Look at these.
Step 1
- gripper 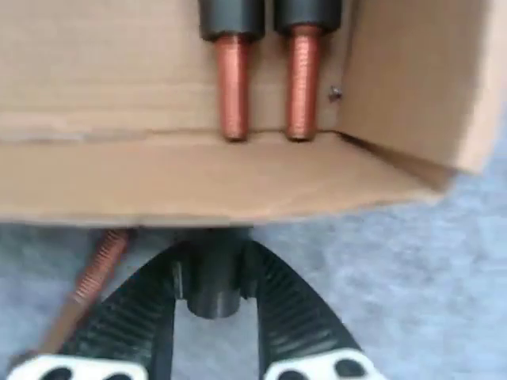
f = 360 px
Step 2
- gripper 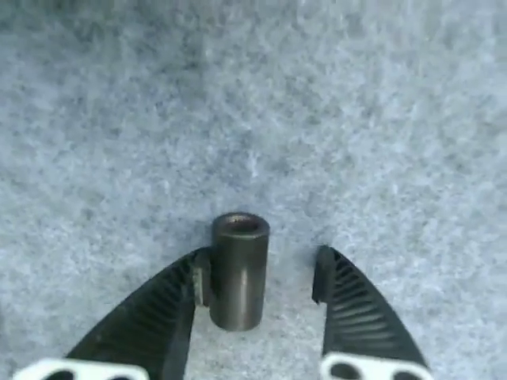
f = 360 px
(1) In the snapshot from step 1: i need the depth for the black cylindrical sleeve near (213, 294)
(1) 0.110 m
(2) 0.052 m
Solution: (1) 0.110 m
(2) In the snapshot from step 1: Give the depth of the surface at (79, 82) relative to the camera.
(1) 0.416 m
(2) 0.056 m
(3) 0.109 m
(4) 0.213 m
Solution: (3) 0.109 m
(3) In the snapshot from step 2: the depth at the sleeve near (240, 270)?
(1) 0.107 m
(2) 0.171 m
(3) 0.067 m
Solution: (1) 0.107 m
